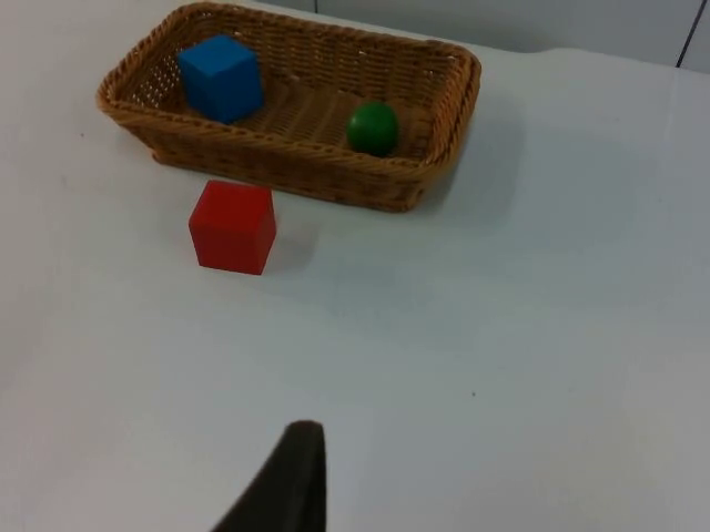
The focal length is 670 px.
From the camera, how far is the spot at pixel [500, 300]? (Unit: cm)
50.5 centimeters
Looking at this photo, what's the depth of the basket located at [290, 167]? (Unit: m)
0.540 meters
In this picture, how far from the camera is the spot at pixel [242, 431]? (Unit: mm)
432 millimeters
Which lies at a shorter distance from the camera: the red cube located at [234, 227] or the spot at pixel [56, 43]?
the red cube located at [234, 227]
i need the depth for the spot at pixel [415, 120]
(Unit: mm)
623 millimeters
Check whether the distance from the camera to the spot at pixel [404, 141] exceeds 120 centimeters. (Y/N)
N
